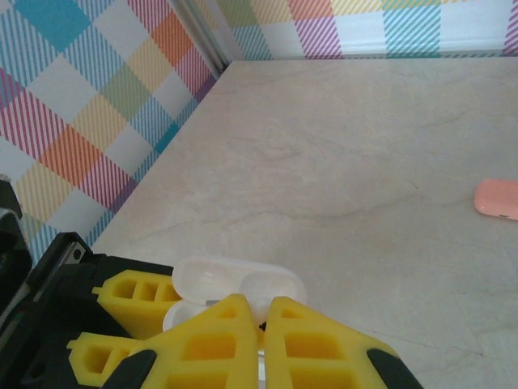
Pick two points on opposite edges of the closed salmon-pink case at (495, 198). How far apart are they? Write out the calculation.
Real size ~ 4.4 cm
Edge pixels: (495, 179), (495, 216)
Size in the image = 216 - 179 = 37 px
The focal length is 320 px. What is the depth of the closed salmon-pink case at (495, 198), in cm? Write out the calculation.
Depth = focal length * real size / size in the image = 320 * 4.4 / 37 = 38.1 cm
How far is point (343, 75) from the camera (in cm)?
59.9
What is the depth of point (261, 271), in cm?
13.8
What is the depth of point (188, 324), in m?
0.074
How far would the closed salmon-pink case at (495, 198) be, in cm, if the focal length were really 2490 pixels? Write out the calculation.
Depth = focal length * real size / size in the image = 2490 * 4.4 / 37 = 296.1 cm
